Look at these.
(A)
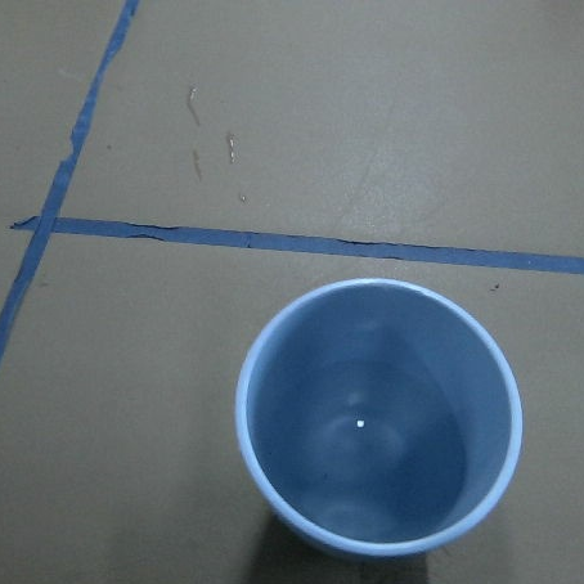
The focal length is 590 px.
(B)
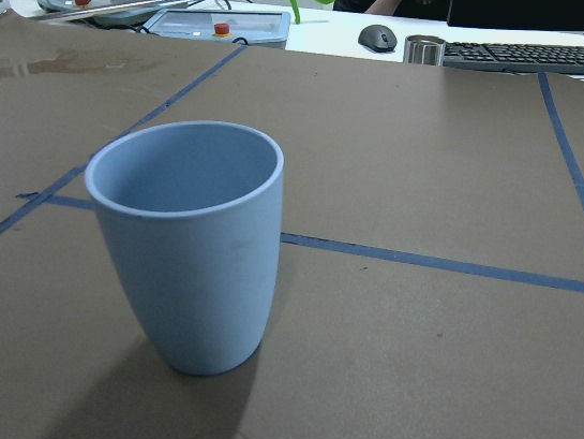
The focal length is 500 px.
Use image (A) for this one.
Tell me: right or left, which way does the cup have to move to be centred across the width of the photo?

left

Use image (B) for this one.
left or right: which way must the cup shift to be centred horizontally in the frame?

right

